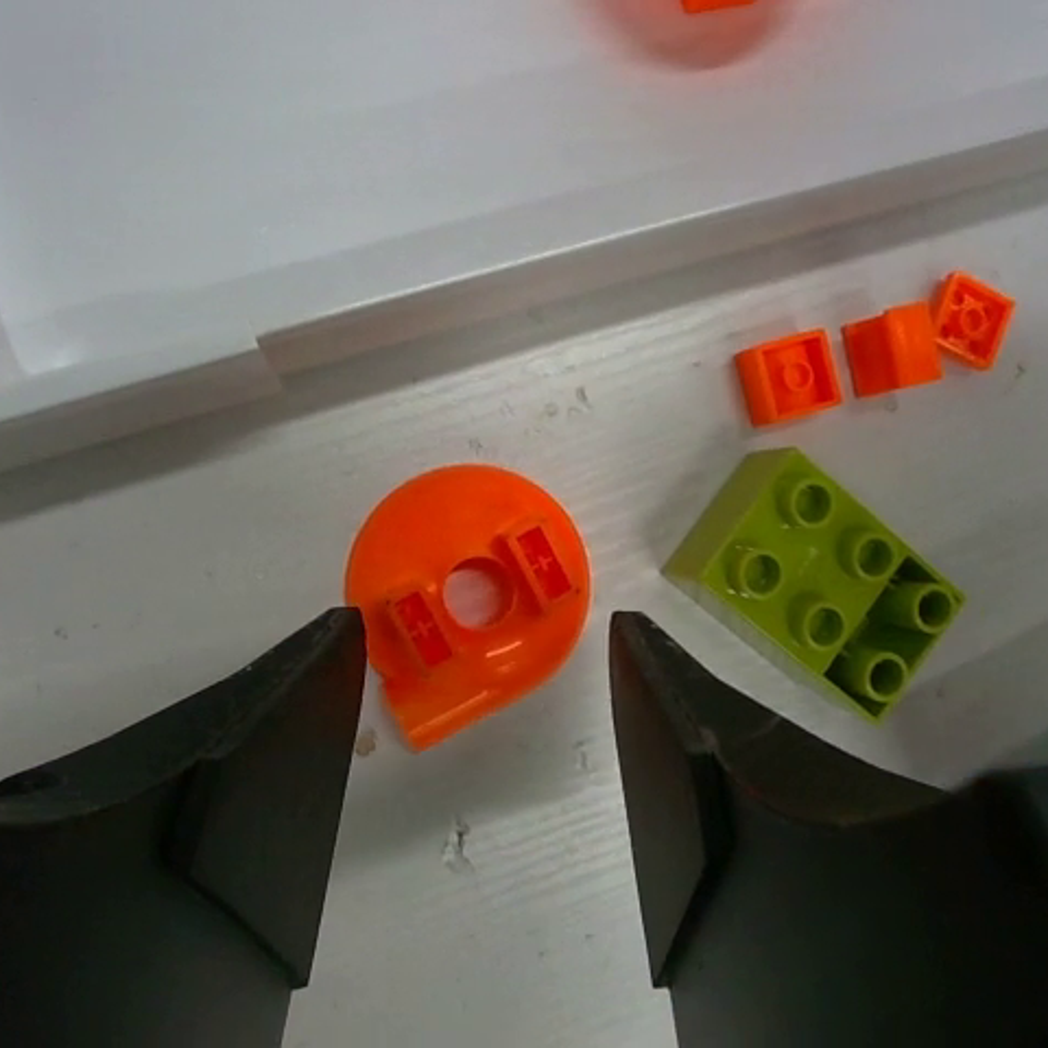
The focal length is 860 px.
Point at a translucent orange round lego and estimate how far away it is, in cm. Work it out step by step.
Pixel: (485, 522)
Edges: (413, 479), (521, 694)
Size in pixels = √((521 - 413)² + (694 - 479)²) = 241 px
Real size ≈ 4.6 cm
Distance = focal length · real size / size in pixels = 860 · 4.6 / 241 = 16.4 cm
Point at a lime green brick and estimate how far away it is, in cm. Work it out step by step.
Pixel: (784, 557)
Edges: (712, 501), (925, 661)
Size in pixels = √((925 - 712)² + (661 - 501)²) = 266 px
Real size ≈ 5.1 cm
Distance = focal length · real size / size in pixels = 860 · 5.1 / 266 = 16.5 cm
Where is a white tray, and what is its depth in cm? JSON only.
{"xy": [116, 195], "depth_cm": 14.9}
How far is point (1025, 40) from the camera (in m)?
0.182
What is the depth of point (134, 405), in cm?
13.0
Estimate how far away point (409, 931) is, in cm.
16.7
